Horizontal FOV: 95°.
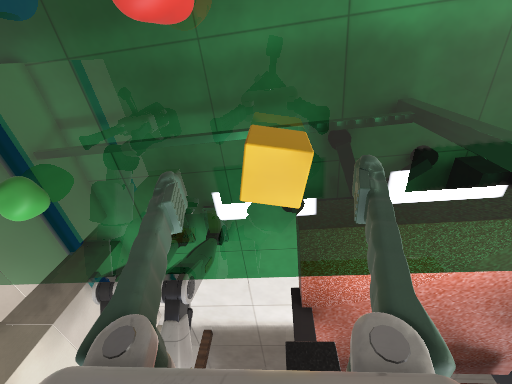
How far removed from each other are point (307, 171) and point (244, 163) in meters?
0.052

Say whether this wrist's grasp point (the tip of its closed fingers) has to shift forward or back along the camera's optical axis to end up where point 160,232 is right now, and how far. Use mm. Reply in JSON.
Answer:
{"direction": "back", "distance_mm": 49}

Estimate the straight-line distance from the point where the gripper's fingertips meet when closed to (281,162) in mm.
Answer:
24

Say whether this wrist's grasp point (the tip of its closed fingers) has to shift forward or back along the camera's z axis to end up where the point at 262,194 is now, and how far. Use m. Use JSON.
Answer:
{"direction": "forward", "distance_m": 0.028}

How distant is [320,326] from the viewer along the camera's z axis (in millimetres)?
636

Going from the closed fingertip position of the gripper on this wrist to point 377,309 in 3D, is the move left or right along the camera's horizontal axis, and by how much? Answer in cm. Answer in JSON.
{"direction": "right", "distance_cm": 3.3}

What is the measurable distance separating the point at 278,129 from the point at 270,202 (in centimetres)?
7.1

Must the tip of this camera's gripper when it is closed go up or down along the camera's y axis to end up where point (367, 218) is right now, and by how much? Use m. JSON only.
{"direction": "down", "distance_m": 0.021}

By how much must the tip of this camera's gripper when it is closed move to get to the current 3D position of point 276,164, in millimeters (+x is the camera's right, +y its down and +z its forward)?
(10, -15, 13)

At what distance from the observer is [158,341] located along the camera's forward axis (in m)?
0.076

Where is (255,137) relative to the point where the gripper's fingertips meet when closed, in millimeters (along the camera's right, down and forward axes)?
(-7, -38, 19)

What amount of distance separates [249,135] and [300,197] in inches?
2.70

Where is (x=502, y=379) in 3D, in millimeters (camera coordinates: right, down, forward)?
(915, 696, 872)

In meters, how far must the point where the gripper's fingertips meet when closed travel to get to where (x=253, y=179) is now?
0.023

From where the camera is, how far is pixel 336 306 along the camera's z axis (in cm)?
58.7

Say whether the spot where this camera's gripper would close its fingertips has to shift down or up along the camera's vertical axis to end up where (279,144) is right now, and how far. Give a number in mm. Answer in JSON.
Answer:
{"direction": "up", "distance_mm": 31}

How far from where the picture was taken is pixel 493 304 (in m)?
0.546

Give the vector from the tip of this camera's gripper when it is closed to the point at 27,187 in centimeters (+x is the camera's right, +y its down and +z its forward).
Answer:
(-26.0, 0.2, 8.3)

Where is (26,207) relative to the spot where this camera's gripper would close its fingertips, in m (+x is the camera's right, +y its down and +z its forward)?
(-0.258, 0.024, 0.080)

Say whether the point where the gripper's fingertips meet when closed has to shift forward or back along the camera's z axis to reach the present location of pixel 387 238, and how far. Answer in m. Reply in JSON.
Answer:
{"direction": "back", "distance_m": 0.080}
